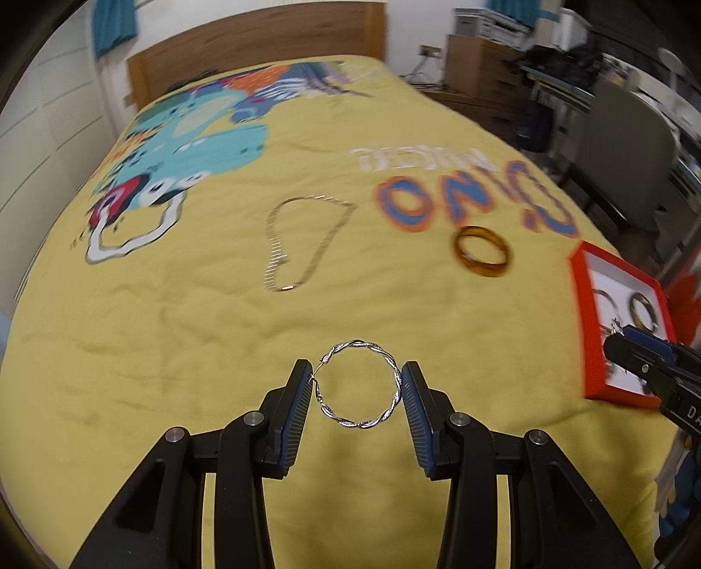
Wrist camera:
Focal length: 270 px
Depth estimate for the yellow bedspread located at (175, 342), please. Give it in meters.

About 0.217 meters

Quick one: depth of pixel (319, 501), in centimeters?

About 14.9 centimeters

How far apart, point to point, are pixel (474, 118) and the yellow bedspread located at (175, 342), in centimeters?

About 181.5 centimeters

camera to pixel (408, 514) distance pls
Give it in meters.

About 0.143 meters

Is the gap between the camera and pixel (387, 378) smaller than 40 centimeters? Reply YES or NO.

YES

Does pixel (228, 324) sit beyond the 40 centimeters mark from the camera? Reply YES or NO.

NO

